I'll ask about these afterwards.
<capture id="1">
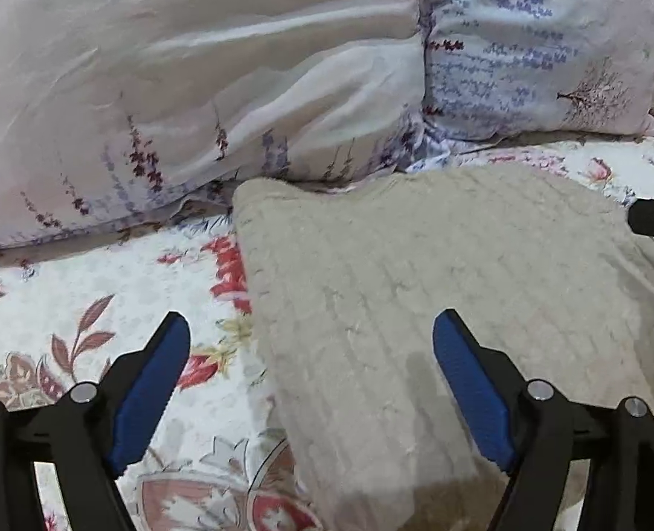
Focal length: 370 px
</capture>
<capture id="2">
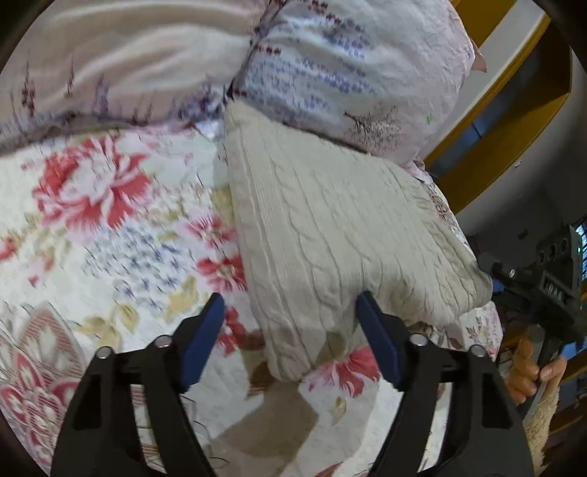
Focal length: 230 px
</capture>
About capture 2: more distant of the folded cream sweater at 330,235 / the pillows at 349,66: The pillows.
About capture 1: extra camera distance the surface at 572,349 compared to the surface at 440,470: 3 cm.
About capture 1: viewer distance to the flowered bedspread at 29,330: 20 cm.
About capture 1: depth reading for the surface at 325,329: 15 cm.
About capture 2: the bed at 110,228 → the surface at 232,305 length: 10 cm.
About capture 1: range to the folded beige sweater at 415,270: 17 cm.
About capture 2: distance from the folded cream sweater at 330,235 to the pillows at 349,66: 24 cm.
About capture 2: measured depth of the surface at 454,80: 25 cm.
